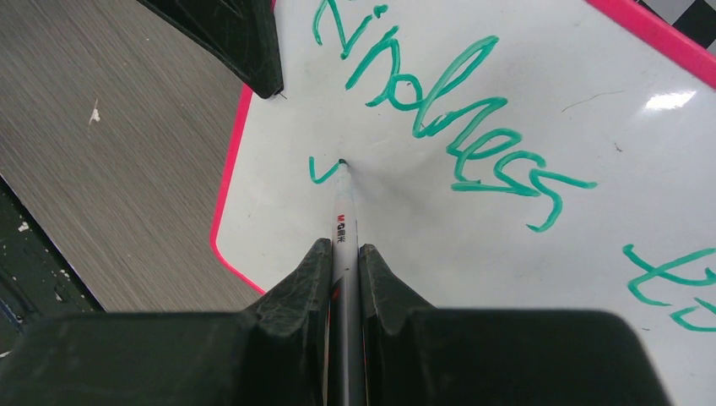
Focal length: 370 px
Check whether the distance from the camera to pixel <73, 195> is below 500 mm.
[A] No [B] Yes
[B]
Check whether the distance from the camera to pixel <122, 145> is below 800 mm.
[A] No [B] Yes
[B]
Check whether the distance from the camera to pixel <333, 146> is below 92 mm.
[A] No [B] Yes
[A]
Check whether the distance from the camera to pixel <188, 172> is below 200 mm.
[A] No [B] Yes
[A]
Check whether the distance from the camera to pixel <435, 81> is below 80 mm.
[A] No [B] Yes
[A]
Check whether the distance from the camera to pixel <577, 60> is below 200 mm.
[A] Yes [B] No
[A]
